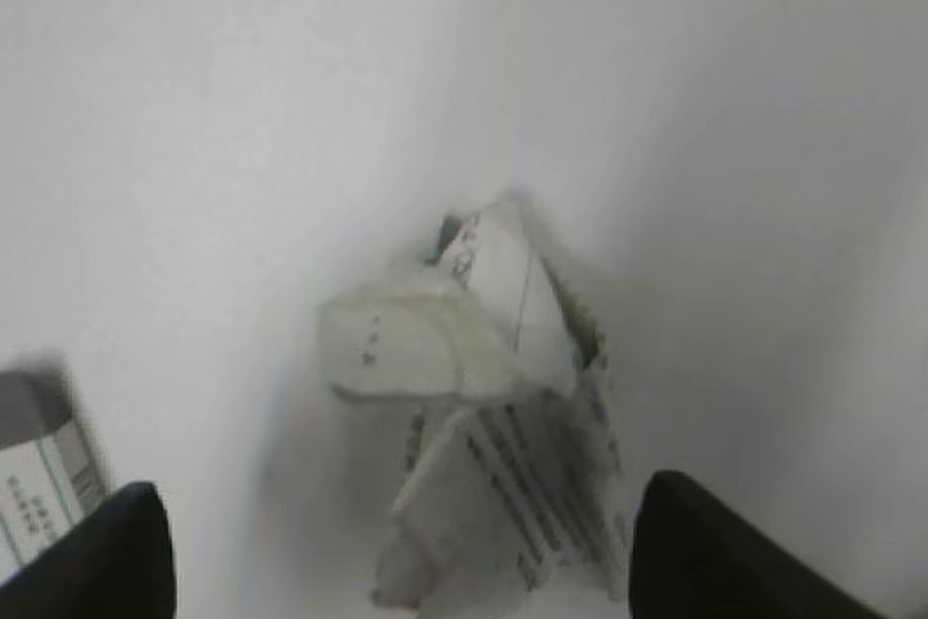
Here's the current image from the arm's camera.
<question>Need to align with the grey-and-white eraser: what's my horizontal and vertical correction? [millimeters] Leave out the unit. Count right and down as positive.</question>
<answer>[-66, -3]</answer>
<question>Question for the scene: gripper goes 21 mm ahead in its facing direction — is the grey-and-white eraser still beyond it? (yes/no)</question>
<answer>yes</answer>
